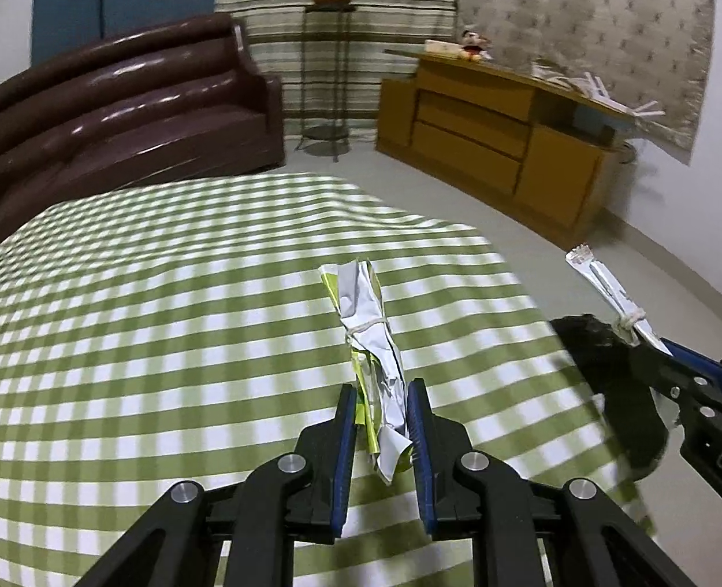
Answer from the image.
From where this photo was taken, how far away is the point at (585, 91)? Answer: 4.0 feet
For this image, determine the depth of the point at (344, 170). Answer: 5.9 feet
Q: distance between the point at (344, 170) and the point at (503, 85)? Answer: 3.0 feet
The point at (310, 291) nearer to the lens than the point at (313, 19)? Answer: Yes
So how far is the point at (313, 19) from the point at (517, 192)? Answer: 4.8 feet
